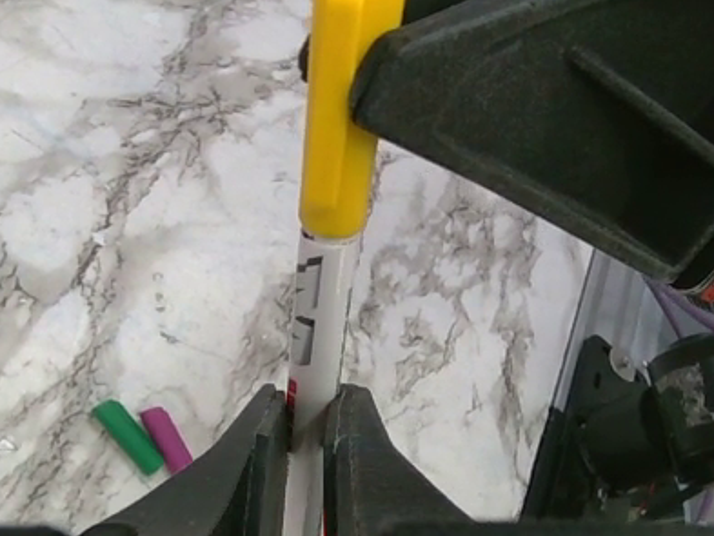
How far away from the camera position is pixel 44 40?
422 millimetres

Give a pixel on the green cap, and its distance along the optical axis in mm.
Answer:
(128, 435), 330 mm

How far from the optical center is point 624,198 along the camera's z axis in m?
0.14

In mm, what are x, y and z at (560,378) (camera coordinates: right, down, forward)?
(156, 85, 543)

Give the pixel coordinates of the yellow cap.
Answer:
(347, 86)

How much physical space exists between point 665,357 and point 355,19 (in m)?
0.41

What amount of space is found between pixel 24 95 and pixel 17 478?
0.700 feet

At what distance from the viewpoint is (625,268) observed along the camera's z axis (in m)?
0.67

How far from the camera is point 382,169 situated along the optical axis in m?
0.54

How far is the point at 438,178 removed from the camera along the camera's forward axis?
0.57m

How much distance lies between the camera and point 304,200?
11.0 cm

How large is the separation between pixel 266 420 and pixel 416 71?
0.200 ft

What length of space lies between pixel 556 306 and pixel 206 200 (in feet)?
1.00

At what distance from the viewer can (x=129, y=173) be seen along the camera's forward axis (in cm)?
41.2

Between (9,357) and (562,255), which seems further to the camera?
(562,255)

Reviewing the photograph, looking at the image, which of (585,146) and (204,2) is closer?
(585,146)

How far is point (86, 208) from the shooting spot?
1.264ft

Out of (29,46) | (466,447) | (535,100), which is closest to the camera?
(535,100)

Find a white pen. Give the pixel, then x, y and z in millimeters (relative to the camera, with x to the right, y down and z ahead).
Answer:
[322, 304], at (-6, 6, 121)

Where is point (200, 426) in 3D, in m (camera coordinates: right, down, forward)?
(-0.081, 0.082, 0.363)
